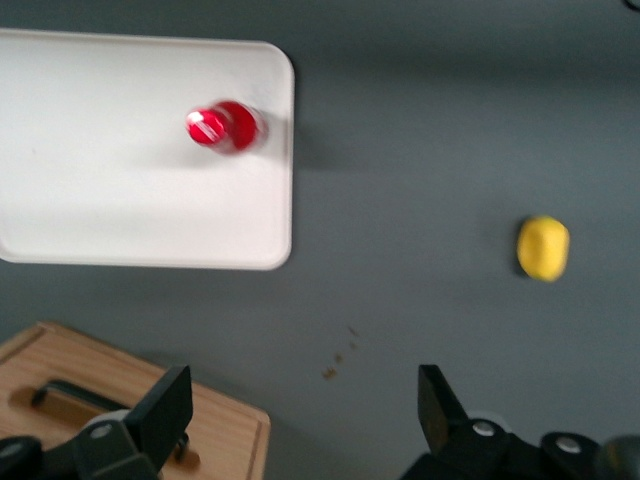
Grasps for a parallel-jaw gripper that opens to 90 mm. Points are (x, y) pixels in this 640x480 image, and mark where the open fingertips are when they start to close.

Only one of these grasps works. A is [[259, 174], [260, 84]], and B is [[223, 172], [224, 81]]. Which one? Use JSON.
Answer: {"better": "B", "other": "misses"}

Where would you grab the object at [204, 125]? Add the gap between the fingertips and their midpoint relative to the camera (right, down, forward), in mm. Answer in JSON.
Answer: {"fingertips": [[224, 163], [227, 92]], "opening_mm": 59, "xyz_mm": [-85, -96, 331]}

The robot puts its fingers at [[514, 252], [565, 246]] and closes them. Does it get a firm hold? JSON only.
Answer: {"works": true}

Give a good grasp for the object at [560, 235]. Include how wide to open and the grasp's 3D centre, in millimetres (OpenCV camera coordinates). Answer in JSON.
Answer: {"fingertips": [[531, 280], [547, 213]], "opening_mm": 89, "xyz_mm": [277, 9, 494]}

